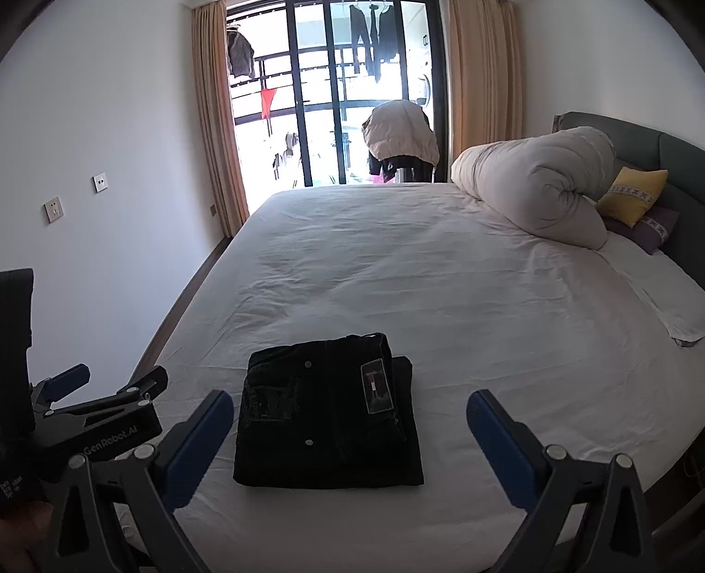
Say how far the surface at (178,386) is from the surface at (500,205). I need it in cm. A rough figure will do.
Approx. 126 cm.

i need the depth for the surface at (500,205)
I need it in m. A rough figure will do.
Approx. 1.08 m.

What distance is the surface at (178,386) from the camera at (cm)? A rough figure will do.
Approx. 48 cm.

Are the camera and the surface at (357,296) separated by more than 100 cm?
No.

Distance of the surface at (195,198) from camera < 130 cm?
No.

